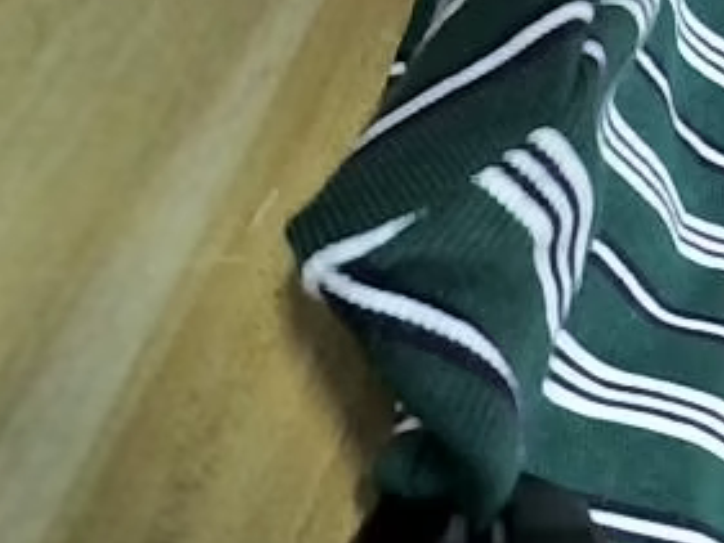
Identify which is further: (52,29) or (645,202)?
(645,202)

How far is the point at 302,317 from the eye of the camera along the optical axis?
10.0 cm

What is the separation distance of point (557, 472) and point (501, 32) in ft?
0.207

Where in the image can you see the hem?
[431,358]

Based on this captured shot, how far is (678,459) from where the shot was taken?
121 mm

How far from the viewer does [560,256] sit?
10.5cm

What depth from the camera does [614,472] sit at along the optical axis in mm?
114

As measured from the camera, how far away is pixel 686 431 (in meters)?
0.123

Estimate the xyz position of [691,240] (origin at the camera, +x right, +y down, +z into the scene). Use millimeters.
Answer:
(62, -6, 143)

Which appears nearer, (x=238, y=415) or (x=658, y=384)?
(x=238, y=415)

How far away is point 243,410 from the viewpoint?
0.314 ft

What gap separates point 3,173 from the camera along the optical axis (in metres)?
0.091

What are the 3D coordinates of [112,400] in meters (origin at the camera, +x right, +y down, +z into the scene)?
(-0.027, 0.014, 0.089)

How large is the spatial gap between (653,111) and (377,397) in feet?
0.279

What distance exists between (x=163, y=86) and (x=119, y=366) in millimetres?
36

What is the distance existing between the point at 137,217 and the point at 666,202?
0.094m

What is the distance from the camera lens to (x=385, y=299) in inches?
3.80
